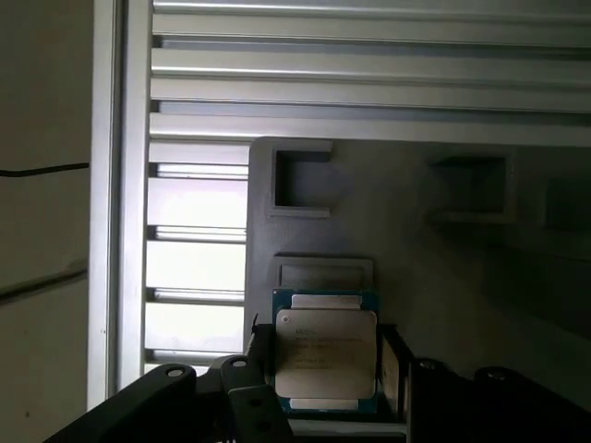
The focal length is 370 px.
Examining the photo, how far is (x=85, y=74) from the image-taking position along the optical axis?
104.7cm

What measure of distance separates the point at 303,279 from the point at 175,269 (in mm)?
83

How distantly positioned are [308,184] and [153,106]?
110 mm

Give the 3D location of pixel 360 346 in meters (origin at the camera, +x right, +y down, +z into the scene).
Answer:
(0.027, 0.050, 0.152)

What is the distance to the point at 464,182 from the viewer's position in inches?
8.66

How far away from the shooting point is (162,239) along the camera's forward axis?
0.761 ft

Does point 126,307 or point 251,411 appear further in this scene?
point 126,307

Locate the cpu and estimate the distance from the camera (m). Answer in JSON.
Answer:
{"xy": [325, 351], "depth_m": 0.152}

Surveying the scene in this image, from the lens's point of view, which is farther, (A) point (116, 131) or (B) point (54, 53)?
(B) point (54, 53)

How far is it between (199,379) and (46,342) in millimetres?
1244

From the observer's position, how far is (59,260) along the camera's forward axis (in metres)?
1.068

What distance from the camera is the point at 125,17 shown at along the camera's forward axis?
0.228 metres

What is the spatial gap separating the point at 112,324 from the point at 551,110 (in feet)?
1.011

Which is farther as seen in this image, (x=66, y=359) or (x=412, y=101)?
(x=66, y=359)

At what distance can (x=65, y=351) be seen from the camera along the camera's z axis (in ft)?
3.547

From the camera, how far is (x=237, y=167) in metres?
0.228

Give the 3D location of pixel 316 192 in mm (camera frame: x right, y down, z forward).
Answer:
(12, -20, 221)

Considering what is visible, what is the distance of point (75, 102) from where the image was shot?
1.050 meters
